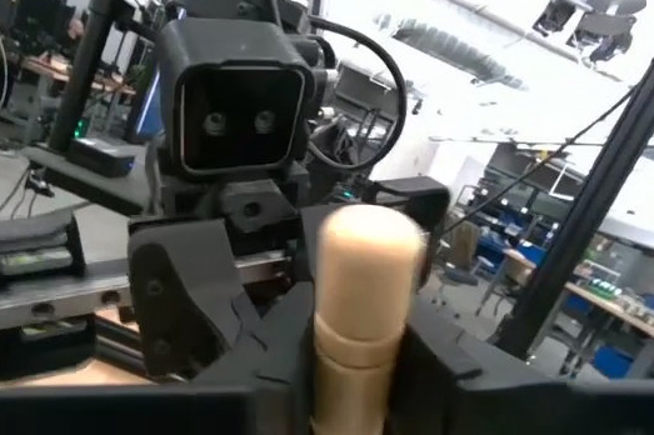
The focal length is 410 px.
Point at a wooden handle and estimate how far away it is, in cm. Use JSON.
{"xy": [362, 345], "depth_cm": 7.7}
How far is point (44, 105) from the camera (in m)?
4.41
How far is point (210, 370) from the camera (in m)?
0.06
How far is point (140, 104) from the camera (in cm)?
84.1
